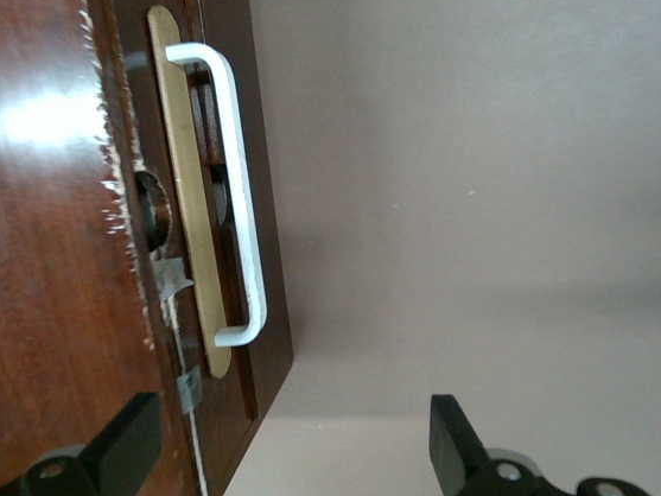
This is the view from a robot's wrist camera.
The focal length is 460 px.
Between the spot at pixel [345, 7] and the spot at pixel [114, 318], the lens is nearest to the spot at pixel [114, 318].
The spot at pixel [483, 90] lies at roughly 36 centimeters from the camera.
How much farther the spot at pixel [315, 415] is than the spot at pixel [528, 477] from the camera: 34 centimeters.
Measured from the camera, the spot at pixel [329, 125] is 38 centimeters away.
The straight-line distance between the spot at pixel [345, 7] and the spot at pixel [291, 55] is 6 centimeters.
